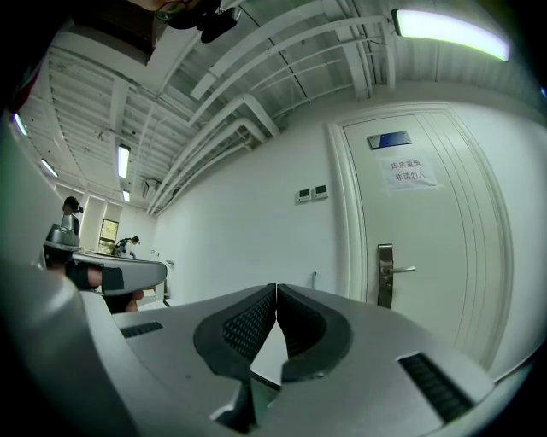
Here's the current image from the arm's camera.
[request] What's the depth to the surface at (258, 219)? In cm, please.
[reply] around 108.1 cm
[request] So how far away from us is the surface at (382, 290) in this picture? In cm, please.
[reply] around 50.0 cm
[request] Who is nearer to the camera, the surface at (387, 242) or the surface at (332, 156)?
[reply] the surface at (387, 242)
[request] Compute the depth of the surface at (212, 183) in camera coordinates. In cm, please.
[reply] around 180.8 cm
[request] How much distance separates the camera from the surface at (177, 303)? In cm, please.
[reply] around 166.9 cm
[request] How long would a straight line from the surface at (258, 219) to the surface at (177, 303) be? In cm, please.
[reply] around 219.7 cm
